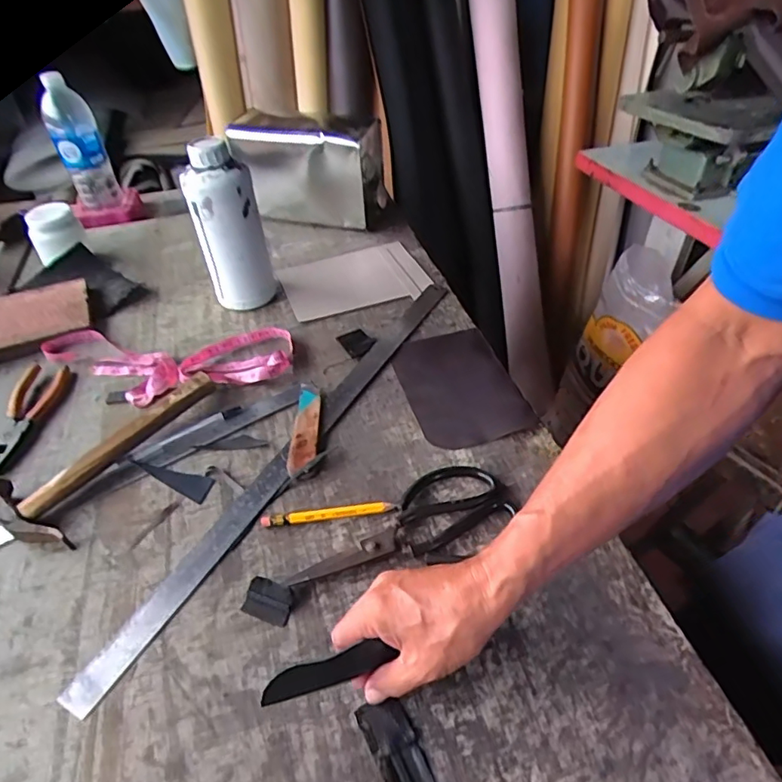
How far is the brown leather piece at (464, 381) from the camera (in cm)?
63.5
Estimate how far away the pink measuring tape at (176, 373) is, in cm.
67.6
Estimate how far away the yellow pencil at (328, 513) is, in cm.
50.5
